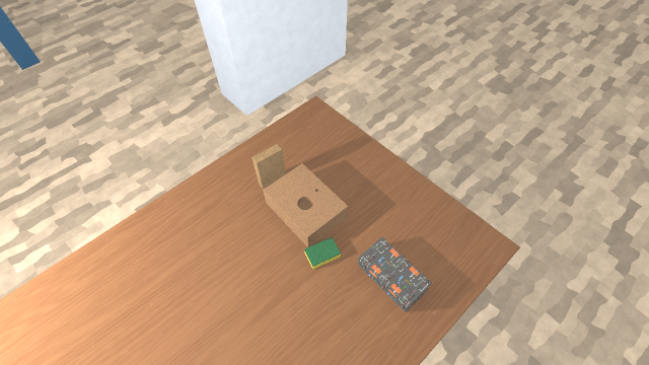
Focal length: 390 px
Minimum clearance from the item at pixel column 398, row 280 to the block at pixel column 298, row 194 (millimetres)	128 mm
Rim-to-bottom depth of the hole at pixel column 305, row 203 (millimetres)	25 mm
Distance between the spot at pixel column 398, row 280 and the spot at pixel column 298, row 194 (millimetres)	372 mm
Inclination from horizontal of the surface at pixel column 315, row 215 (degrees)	0°
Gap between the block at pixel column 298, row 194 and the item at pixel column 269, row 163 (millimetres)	36 mm
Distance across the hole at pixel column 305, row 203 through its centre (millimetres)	46 mm
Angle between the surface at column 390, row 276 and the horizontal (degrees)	0°
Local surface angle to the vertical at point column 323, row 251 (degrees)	90°
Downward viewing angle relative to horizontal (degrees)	55°
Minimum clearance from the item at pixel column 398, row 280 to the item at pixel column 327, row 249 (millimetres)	54 mm
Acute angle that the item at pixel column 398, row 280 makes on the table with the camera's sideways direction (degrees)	49°
